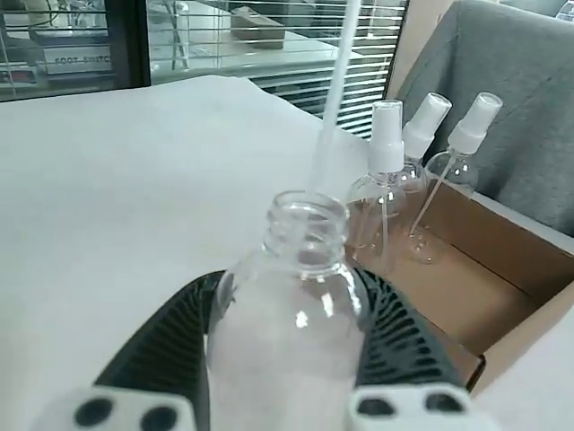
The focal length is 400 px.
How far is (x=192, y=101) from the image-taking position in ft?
2.120

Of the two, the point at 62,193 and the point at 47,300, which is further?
the point at 62,193

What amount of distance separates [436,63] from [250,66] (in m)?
0.515

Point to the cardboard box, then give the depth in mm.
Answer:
(510, 270), 346 mm

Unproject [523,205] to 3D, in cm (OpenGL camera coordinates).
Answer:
(25.0, 1.1, -44.5)

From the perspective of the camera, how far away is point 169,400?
7.2 cm

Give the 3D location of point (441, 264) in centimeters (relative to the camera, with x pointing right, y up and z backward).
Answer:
(13.2, -4.4, -36.6)

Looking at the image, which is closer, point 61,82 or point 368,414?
point 368,414

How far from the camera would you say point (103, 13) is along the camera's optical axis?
2.072 ft

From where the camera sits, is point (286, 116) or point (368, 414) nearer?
point (368, 414)

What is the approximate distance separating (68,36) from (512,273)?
68.2 cm

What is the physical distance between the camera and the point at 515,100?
41.6cm

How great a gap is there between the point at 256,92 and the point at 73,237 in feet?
1.562

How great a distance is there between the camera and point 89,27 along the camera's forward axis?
63.0cm

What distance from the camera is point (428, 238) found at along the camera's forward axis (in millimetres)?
384

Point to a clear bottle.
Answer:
(301, 304)

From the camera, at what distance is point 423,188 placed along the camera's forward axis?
0.306m

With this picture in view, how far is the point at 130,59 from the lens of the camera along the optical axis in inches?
26.38

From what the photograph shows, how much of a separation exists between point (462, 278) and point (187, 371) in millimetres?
316
